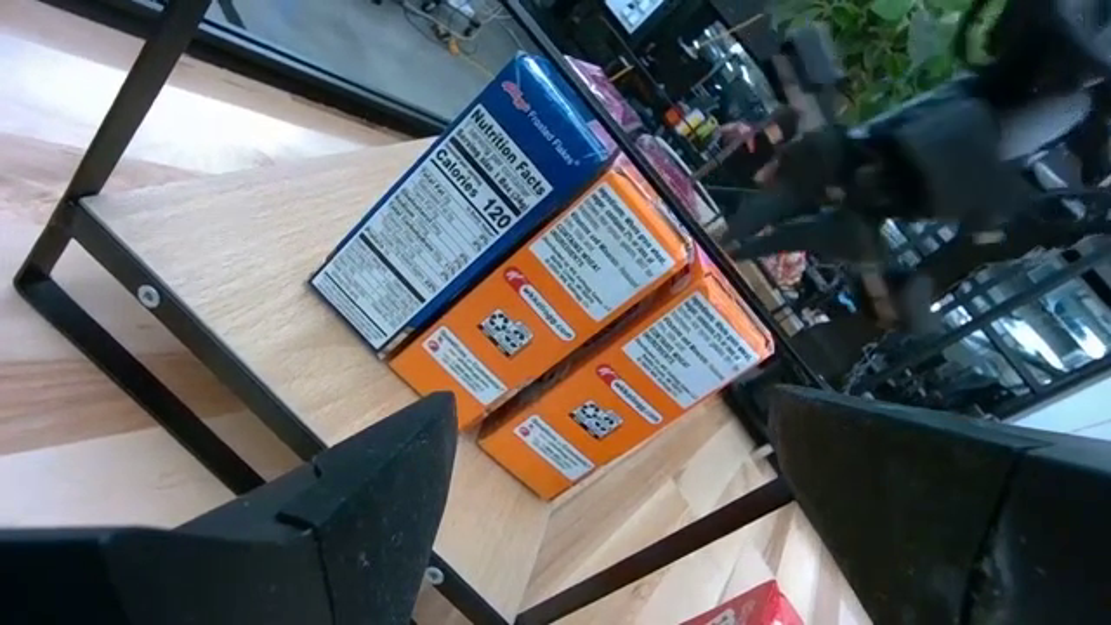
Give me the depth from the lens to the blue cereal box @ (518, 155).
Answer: approximately 17.5 cm
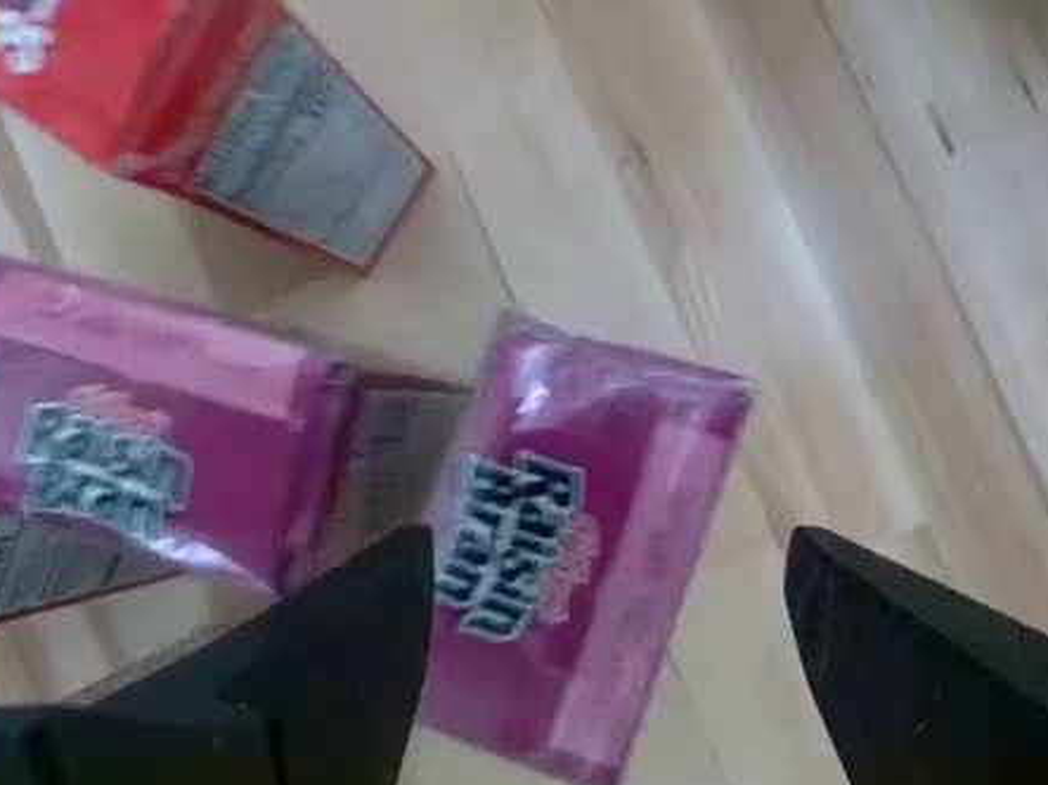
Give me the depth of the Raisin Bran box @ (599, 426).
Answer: approximately 11.6 cm
